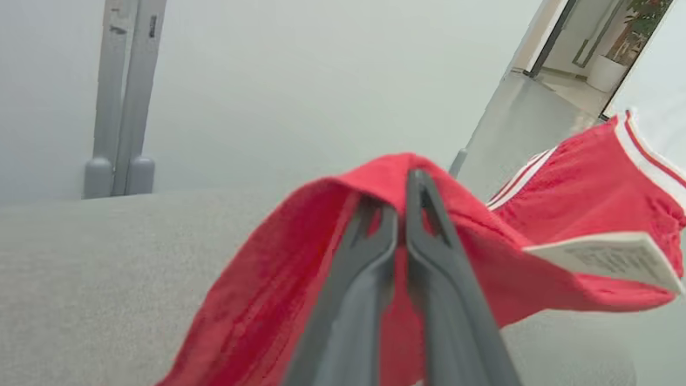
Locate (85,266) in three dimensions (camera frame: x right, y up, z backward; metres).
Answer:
(-0.238, -0.067, -0.422)

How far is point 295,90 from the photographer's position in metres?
0.883

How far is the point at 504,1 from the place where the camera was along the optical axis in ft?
3.415

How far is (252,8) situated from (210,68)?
0.129 metres

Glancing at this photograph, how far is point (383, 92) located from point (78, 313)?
2.600ft

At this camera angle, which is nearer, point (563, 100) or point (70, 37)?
point (70, 37)

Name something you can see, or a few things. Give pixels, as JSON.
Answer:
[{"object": "red hem", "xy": [317, 278]}]

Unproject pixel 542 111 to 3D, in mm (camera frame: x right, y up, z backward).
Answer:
(1601, 649, -3235)

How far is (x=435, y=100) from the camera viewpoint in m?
1.137

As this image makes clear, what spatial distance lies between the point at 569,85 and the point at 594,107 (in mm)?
418

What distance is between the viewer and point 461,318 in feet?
0.220

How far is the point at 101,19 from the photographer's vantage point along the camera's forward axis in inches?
24.73

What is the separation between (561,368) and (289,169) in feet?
2.246

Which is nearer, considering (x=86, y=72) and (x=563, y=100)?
(x=86, y=72)

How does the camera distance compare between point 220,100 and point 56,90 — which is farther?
point 220,100

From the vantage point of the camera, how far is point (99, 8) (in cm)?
61.8

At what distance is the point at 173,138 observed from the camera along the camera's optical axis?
0.812m

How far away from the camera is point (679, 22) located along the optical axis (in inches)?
122.07
